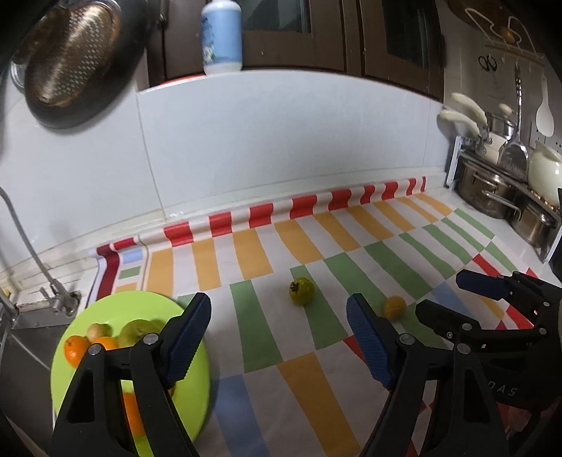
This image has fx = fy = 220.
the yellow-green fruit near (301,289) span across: 26 millimeters
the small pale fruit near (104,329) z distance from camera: 175 millimeters
